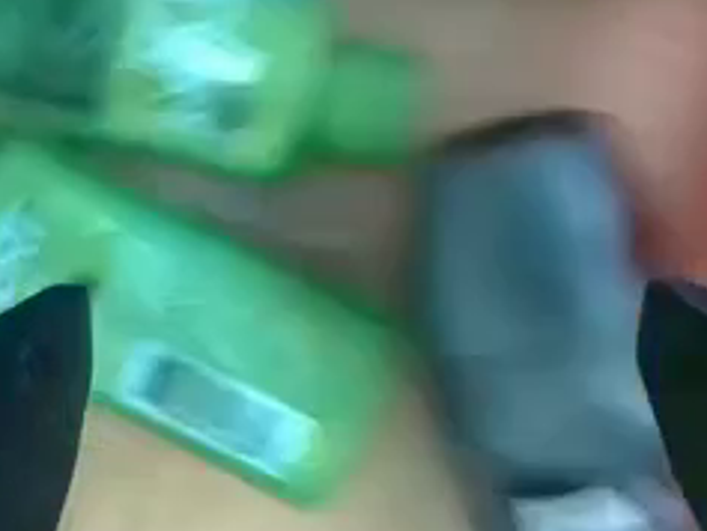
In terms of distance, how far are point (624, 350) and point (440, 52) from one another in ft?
0.218

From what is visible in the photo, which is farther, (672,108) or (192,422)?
(672,108)

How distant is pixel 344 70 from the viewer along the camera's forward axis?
0.521 ft

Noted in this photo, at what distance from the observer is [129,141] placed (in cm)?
15.6

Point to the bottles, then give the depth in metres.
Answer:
[129,287], 0.152 metres

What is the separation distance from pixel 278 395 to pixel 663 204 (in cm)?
8.2

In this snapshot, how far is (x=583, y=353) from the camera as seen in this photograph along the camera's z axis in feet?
0.491

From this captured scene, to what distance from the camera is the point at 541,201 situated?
15.0 centimetres

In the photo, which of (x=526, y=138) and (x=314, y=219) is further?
(x=314, y=219)

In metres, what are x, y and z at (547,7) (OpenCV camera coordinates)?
(0.036, -0.049, 0.183)

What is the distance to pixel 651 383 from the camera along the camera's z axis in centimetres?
11.0

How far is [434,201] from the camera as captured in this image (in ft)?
0.516

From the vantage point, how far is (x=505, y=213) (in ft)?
0.495

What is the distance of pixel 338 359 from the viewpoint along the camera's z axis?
15.5cm

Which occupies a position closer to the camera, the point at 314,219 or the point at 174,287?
the point at 174,287

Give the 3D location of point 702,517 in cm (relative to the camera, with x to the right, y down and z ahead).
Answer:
(3.4, 2.5, 10.1)

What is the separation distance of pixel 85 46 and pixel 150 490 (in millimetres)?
84

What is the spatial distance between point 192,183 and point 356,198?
1.20 inches
